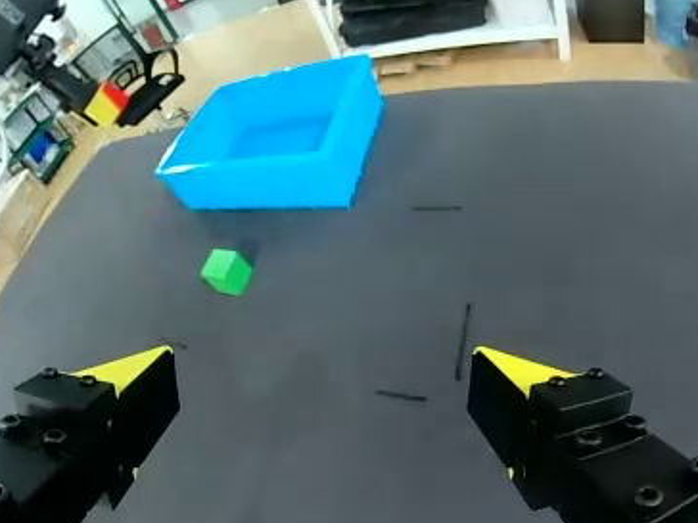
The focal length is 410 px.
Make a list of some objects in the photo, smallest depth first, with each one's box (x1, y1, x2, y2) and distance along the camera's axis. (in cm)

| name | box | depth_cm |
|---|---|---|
| green cube | [201, 249, 253, 295] | 35.4 |
| blue plastic bin | [155, 56, 384, 209] | 49.3 |
| white metal shelf | [345, 21, 558, 57] | 155.0 |
| black office chair | [109, 46, 184, 126] | 205.8 |

